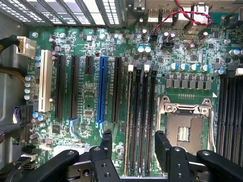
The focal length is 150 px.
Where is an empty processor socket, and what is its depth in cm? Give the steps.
Position in the image: (185, 131)
Edge pixels: (166, 132), (201, 135)
Size in pixels = √((201 - 166)² + (135 - 132)²) = 35 px
Actual size ≈ 4.7 cm
Depth = focal length · actual size / size in pixels = 150 · 4.7 / 35 = 20.1 cm
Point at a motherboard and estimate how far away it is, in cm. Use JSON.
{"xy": [91, 76], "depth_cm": 21.3}
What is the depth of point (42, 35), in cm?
21.6
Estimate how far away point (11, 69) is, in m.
0.192
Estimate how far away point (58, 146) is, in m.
0.213
